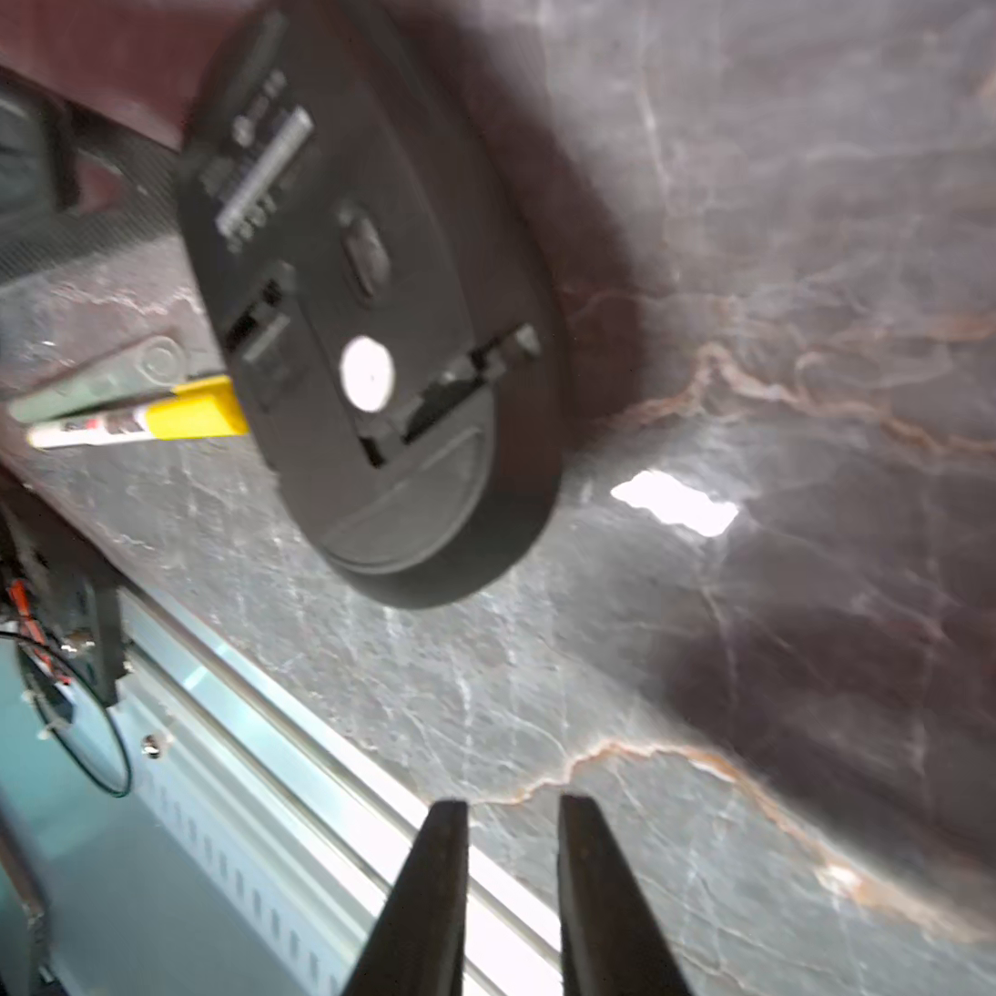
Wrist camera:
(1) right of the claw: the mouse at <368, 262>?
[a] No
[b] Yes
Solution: [a] No
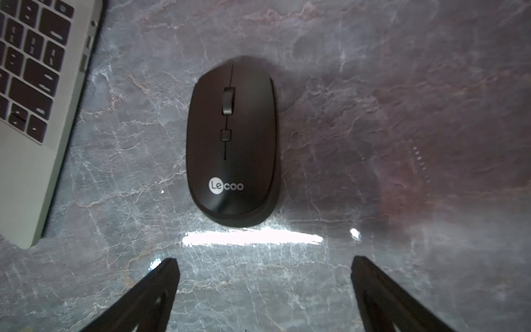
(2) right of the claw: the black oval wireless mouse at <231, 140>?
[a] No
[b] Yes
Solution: [a] No
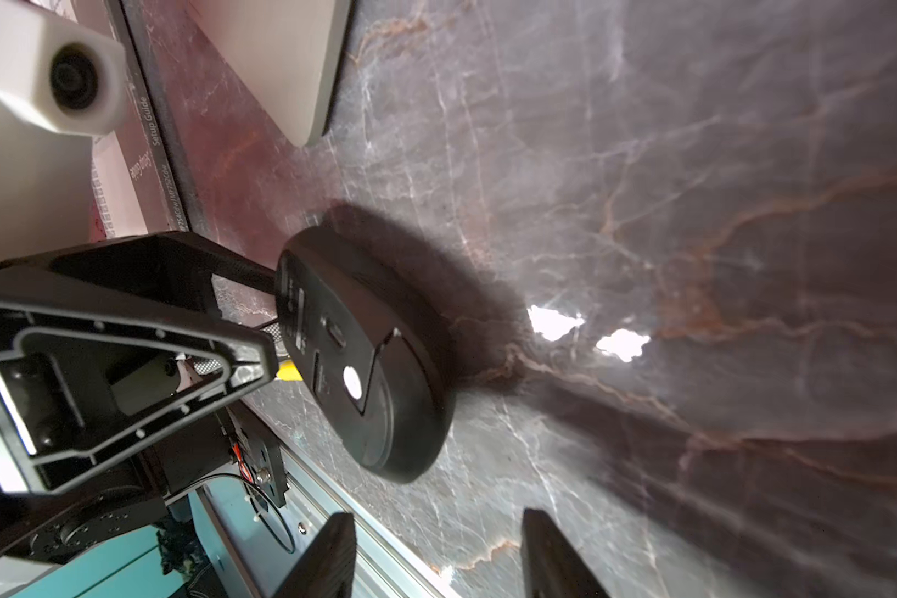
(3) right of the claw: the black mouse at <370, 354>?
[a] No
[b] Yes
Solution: [a] No
